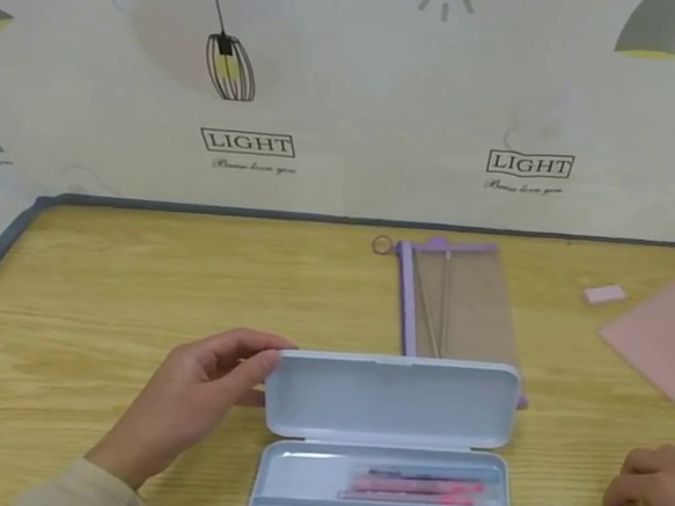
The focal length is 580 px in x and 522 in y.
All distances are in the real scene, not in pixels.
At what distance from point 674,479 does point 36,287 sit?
62.2 centimetres

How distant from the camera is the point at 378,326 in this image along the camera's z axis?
582 mm

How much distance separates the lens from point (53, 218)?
0.729m

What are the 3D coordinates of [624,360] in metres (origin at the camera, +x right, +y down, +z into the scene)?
(0.282, 0.118, 0.531)

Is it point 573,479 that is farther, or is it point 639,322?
point 639,322

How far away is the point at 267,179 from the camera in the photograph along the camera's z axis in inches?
26.23

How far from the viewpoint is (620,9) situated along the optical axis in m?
0.464

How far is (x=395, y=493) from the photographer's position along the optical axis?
0.455 metres

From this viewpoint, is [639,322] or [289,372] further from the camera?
[639,322]

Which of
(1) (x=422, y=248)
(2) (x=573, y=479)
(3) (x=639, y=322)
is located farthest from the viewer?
(1) (x=422, y=248)

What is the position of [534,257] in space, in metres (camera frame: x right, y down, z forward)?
(0.225, 0.005, 0.641)

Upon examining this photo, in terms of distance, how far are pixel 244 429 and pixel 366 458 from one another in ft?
0.375

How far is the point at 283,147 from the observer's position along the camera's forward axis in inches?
24.64

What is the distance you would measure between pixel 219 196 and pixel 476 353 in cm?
35.4

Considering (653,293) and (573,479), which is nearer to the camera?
(573,479)

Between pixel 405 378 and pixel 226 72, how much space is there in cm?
34.8

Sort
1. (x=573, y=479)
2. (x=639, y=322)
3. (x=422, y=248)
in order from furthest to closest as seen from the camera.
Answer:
(x=422, y=248) → (x=639, y=322) → (x=573, y=479)

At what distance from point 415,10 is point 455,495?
0.442m

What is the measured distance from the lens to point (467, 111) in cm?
55.7

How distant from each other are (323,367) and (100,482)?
0.531 feet

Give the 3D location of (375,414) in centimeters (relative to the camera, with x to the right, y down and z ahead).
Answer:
(3.1, 14.6, 47.0)

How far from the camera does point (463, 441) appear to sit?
46.9 centimetres

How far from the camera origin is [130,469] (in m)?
0.390
